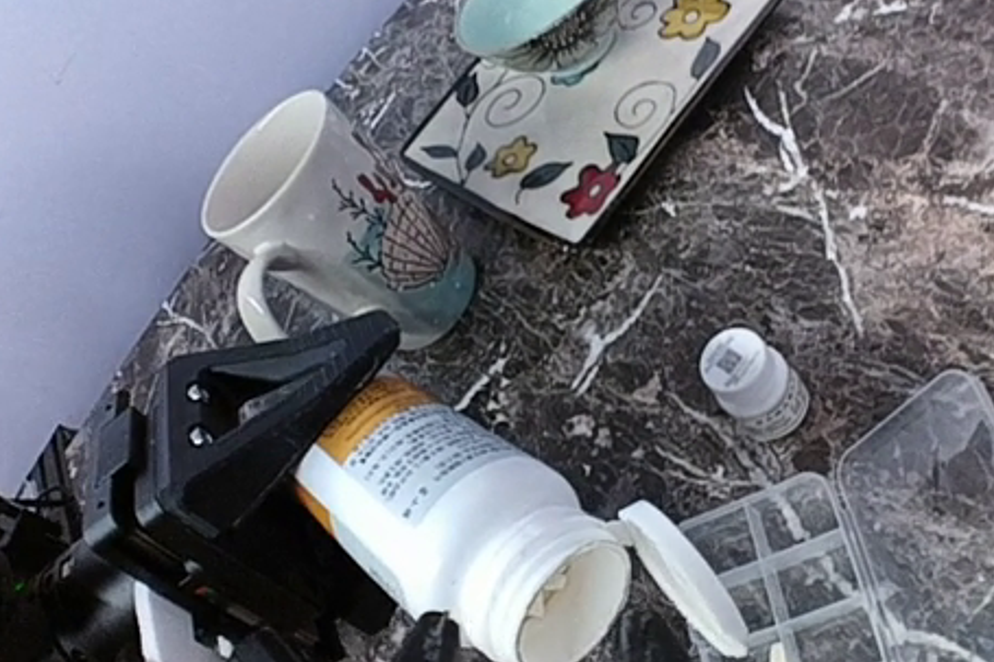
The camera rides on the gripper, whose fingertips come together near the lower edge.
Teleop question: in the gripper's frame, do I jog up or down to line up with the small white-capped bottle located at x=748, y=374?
In the tool frame, the vertical direction toward the small white-capped bottle located at x=748, y=374 is down.
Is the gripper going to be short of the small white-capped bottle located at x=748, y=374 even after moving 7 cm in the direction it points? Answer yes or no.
yes
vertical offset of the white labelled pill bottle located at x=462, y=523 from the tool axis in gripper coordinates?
In the gripper frame, the vertical correction needed to align with the white labelled pill bottle located at x=462, y=523 is 3.0 cm down.
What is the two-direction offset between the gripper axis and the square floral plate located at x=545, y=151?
To line the gripper up with the square floral plate located at x=545, y=151 in its own frame, it should move 0.3 cm right and 4.7 cm down.
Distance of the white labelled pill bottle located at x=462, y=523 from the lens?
The white labelled pill bottle located at x=462, y=523 lies at roughly 15.4 cm from the camera.
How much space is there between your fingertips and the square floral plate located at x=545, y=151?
The distance separating the square floral plate from the fingertips is 37.7 cm.
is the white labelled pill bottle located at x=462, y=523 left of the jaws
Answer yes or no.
yes
